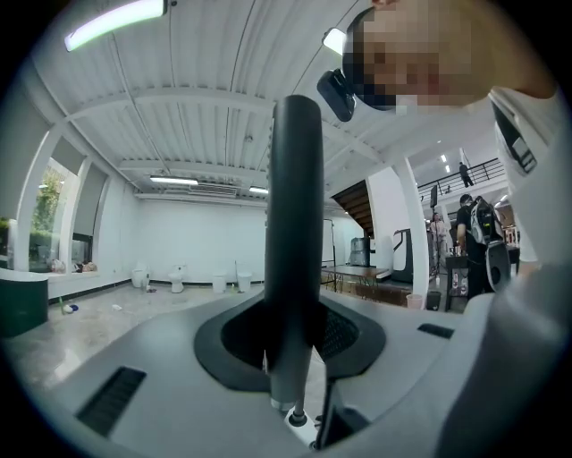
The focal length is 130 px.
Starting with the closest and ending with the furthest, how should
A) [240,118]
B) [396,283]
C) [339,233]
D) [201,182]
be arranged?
[240,118] → [396,283] → [201,182] → [339,233]

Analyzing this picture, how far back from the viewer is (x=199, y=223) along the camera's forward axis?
141.19 inches

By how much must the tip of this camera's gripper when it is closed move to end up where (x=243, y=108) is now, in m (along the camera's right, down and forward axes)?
(-0.522, -1.450, 1.163)

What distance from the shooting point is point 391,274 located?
2388 millimetres

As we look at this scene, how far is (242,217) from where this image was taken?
4.152 m

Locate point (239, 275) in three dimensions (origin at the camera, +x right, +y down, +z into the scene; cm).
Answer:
(-123.8, 132.7, 335.7)

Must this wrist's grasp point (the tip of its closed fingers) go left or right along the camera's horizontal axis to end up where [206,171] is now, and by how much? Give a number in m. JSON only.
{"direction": "left", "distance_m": 1.688}

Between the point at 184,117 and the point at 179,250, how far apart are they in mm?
3353

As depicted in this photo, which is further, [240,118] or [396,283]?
[396,283]

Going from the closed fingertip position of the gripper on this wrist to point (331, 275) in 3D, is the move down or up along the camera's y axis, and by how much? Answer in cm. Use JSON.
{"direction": "down", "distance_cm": 125.4}

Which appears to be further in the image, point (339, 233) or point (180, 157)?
point (339, 233)

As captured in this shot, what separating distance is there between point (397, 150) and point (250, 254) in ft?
14.745

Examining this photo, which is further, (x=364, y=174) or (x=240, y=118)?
(x=364, y=174)

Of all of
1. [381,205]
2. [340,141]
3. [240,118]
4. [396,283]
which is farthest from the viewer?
[381,205]

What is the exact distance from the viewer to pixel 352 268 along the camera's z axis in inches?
81.20

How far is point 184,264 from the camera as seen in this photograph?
3.069 m

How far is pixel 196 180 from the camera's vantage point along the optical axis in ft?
8.446

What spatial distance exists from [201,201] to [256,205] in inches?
67.00

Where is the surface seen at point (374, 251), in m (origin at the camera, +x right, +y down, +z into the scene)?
(2.326, 0.707, 3.186)

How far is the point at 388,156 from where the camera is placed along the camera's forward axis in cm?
208.5

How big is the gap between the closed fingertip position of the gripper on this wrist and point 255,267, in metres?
4.264

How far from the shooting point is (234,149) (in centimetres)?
222.4

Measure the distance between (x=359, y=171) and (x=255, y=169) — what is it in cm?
236.3

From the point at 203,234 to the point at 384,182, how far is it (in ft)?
16.400

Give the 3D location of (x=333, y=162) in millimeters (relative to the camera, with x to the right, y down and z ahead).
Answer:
(1018, -1358, 2665)

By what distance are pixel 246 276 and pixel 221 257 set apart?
1.066 meters

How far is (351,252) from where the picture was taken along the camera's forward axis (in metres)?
4.030
